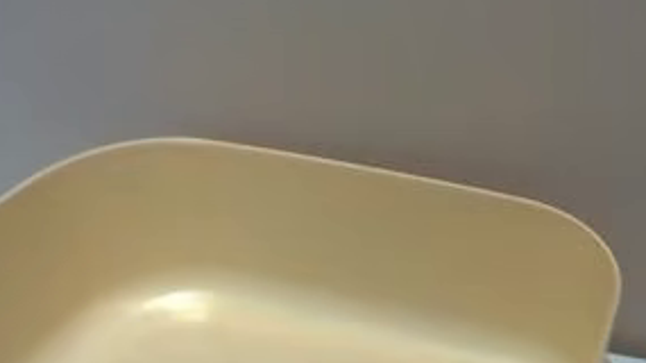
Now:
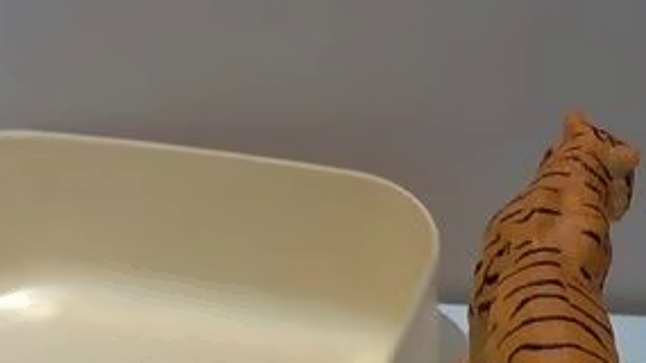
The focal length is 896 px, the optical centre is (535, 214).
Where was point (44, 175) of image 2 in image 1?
[221, 181]
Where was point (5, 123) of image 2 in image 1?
[192, 127]
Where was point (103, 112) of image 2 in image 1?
[286, 127]
